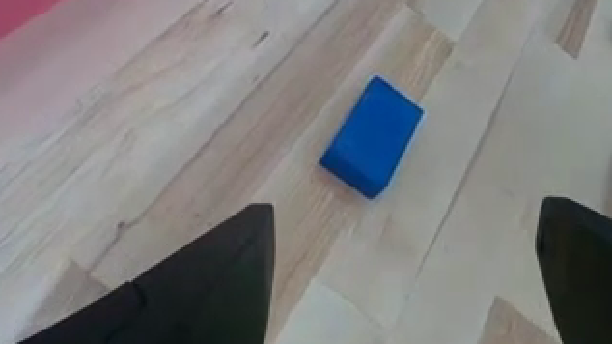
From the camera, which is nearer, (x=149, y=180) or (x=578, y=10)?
(x=149, y=180)

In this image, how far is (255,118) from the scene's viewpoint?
0.324 meters

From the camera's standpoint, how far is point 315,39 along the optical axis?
14.46 inches

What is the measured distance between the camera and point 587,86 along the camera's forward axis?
0.461 m

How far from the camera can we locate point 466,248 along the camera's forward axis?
342mm

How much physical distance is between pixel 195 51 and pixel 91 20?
5.2 centimetres

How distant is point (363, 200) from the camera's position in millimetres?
328

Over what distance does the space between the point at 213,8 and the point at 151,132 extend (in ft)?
0.291

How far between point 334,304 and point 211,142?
97mm

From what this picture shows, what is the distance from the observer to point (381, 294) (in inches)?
12.12

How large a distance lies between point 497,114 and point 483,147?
0.033m

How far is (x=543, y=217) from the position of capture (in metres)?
0.104

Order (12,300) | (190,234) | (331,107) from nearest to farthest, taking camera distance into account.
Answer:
(12,300)
(190,234)
(331,107)

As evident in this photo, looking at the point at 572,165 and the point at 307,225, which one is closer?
the point at 307,225

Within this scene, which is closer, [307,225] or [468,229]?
[307,225]

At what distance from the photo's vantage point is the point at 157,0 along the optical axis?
333mm

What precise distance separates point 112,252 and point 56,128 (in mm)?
61

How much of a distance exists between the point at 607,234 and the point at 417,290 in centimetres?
23.7

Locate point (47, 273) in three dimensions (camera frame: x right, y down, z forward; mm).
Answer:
(-99, 38, 253)

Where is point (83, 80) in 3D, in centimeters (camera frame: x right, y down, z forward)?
(-10.2, -4.3, 29.6)

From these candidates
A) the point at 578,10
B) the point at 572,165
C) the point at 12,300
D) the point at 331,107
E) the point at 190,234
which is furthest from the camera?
the point at 578,10

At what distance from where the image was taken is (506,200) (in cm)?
37.1

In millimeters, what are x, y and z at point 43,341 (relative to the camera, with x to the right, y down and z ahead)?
(-26, 17, 66)
